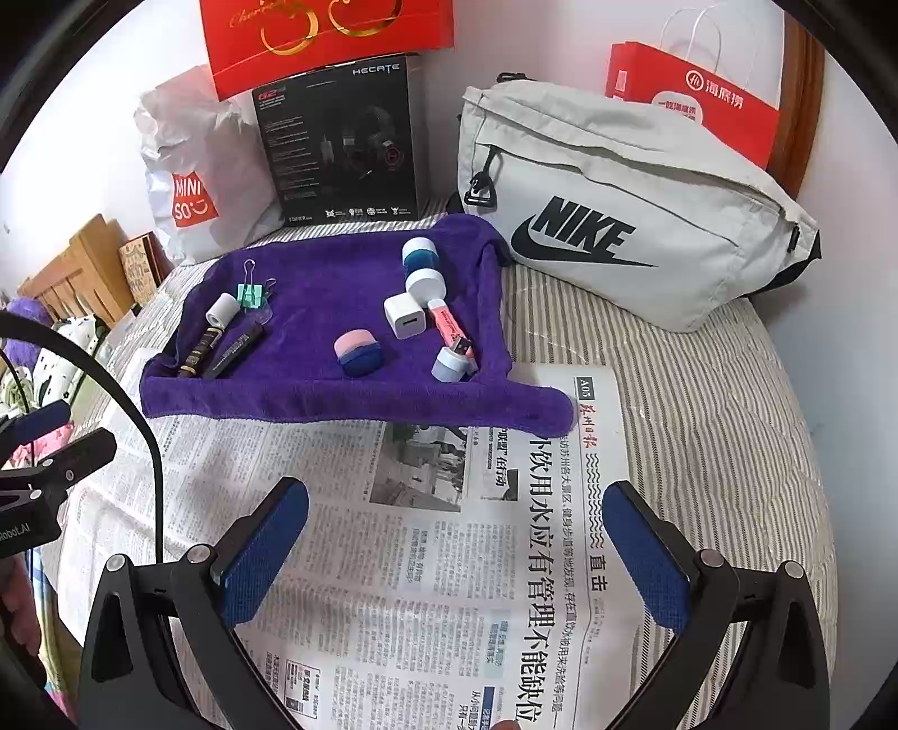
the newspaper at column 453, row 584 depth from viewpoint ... 177 mm
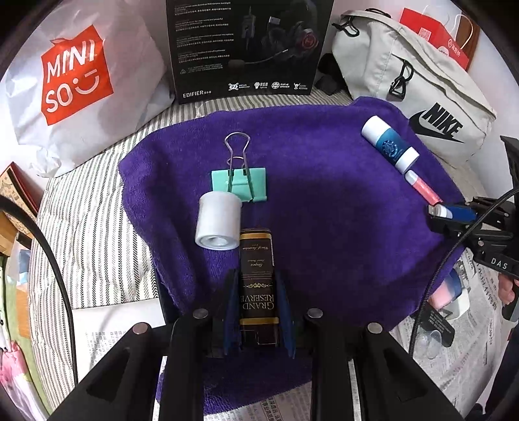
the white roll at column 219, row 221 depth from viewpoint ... 119 mm
